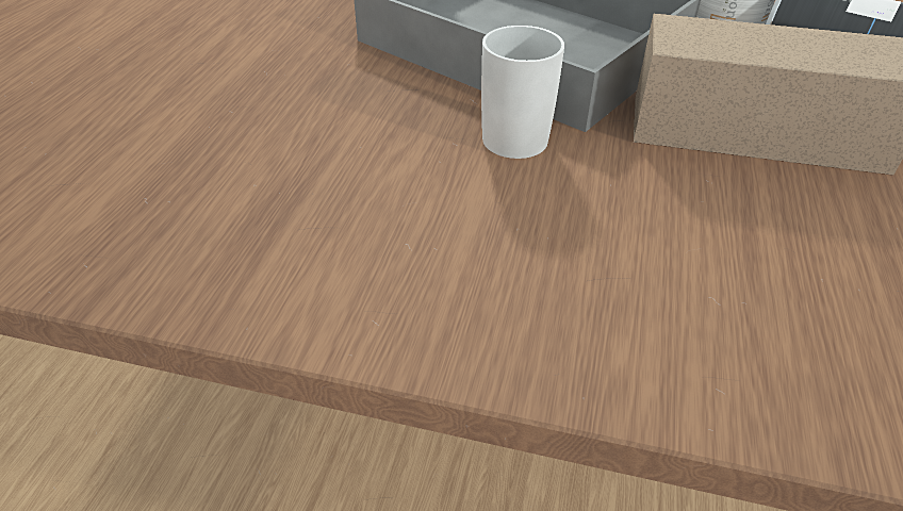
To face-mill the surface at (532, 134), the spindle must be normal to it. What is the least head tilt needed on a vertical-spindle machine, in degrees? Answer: 86
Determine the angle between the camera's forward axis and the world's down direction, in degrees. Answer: 47
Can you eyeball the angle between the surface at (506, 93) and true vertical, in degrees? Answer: 1
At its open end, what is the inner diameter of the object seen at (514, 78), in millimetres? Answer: 55
